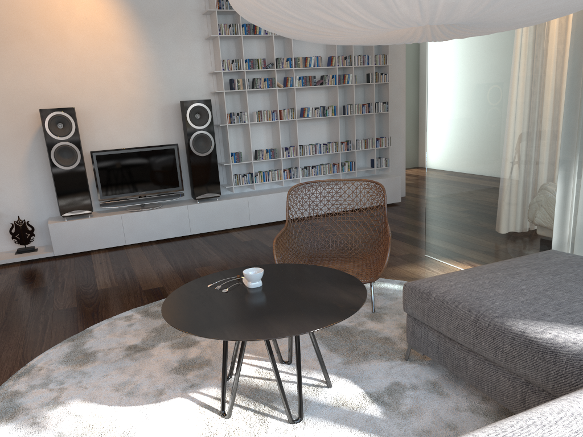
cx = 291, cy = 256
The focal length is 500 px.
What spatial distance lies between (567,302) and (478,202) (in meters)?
1.61

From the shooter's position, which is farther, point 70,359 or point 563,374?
point 70,359

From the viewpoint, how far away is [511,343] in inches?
70.0

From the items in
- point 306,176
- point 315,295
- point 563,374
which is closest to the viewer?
point 563,374

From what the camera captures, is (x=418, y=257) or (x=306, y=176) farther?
(x=306, y=176)

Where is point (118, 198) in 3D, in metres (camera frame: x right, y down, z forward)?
(-1.70, -0.56, 4.93)

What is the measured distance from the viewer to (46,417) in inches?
84.8

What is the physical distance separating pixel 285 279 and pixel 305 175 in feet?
11.5

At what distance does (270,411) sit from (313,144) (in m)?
4.01

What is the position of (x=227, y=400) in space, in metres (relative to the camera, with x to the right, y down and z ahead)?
(-0.28, 0.63, 2.19)

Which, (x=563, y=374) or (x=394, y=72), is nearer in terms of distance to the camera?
(x=563, y=374)

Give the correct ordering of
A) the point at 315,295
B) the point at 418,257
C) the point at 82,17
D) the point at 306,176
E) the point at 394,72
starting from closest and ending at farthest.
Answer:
the point at 315,295
the point at 418,257
the point at 82,17
the point at 306,176
the point at 394,72

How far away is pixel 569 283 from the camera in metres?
2.08

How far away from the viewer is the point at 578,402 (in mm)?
1340

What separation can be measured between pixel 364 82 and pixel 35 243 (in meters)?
3.97

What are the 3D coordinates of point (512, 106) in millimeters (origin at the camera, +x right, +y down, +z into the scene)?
(1318, -896, 3001)

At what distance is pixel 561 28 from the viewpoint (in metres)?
2.63

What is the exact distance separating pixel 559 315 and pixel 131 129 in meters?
4.35

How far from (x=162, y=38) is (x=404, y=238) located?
9.96ft

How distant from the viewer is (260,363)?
2482 mm

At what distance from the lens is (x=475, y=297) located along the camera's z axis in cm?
204

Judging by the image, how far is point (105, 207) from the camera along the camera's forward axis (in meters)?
5.09

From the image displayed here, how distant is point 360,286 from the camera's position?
212cm
